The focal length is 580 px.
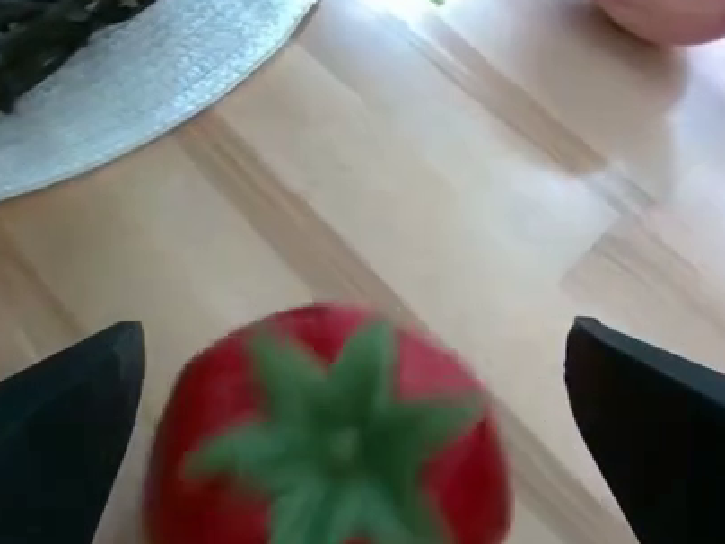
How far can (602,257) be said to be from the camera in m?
0.204

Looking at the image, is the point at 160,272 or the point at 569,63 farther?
the point at 569,63

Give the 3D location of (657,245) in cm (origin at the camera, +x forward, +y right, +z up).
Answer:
(21.2, 10.2, 0.9)

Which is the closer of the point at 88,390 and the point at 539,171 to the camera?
the point at 88,390

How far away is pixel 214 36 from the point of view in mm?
206

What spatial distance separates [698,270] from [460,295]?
89 mm

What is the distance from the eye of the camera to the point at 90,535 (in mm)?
85

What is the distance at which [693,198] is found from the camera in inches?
8.89

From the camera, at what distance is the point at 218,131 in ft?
0.629

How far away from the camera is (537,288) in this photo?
193 mm

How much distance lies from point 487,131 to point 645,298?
7.8 cm

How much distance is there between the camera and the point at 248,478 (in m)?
0.106

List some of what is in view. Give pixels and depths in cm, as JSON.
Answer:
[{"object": "red tomato", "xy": [323, 446], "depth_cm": 11.0}]

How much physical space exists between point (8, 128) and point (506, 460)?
0.583 ft

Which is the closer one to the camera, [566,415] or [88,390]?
[88,390]

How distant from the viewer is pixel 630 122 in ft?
0.775

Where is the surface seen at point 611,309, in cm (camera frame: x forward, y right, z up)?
(19.6, 7.9, -1.2)

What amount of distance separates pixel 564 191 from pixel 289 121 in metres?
0.100
